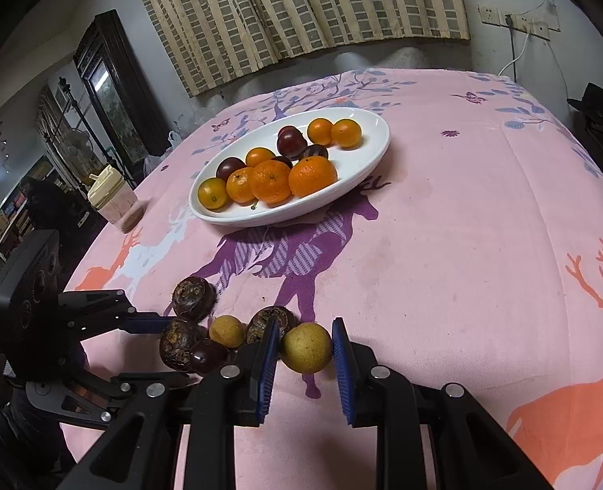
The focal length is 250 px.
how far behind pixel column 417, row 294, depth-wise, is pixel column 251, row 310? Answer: 39 mm
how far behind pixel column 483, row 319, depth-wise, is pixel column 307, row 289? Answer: 65 mm
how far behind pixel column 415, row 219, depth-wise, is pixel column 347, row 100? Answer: 236 mm
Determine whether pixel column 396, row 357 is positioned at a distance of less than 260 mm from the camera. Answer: yep
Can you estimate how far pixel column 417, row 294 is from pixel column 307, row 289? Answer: 78 mm
